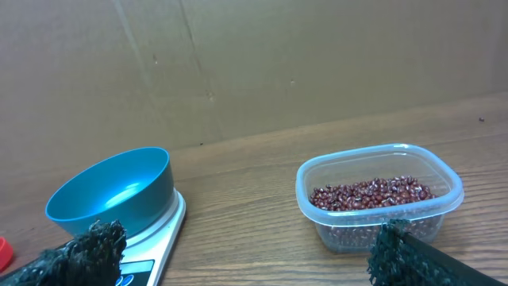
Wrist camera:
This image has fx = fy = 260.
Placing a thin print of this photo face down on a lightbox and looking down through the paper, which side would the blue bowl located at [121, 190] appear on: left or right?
right
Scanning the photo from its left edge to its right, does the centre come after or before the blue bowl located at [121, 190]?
after
